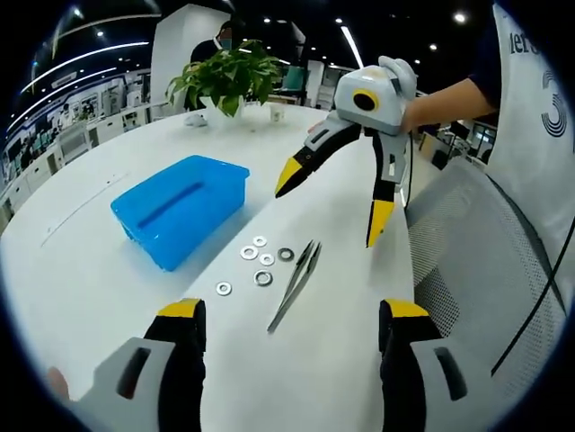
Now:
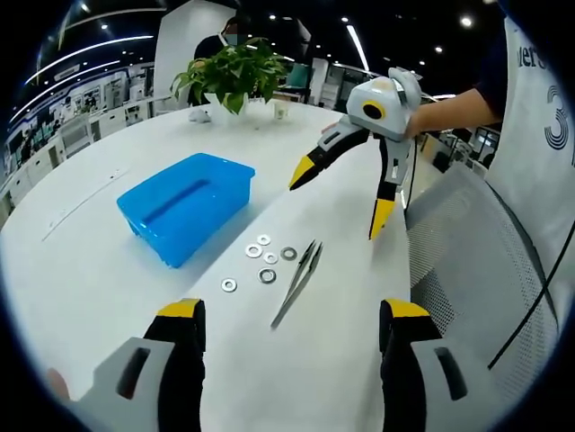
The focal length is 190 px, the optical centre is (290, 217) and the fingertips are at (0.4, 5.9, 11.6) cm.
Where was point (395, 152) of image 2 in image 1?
[391, 147]
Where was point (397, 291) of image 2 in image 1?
[400, 290]
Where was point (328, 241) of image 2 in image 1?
[326, 241]
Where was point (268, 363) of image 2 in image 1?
[265, 367]
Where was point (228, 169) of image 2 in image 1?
[223, 171]
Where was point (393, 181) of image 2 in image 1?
[390, 179]
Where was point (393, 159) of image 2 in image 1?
[390, 155]
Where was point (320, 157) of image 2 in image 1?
[308, 158]
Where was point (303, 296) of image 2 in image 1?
[301, 298]
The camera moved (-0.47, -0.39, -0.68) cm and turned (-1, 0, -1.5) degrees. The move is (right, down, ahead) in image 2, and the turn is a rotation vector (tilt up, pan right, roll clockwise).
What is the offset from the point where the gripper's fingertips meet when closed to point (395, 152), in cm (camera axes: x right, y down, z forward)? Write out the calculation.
Same point in image 1: (391, 147)
Lens distortion: too large to triangulate
Depth ≈ 19.4 cm
Right of the camera ≈ 12.7 cm
Down from the camera ≈ -7.8 cm
From the fingertips = (right, down, depth) − fingertips = (12.7, -7.8, 19.4) − (0.4, 5.9, 11.6) = (12.3, -13.7, 7.8) cm
If I closed now, would that point be between the fingertips? no
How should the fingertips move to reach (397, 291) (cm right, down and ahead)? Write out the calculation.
Same point in image 1: (400, 290)
Lens distortion: too large to triangulate
Depth ≈ 19.2 cm
Right of the camera ≈ 13.0 cm
Down from the camera ≈ 9.0 cm
From the fingertips = (right, down, depth) − fingertips = (13.0, 9.0, 19.2) − (0.4, 5.9, 11.6) = (12.6, 3.1, 7.6) cm
If I closed now, would that point be between the fingertips? no
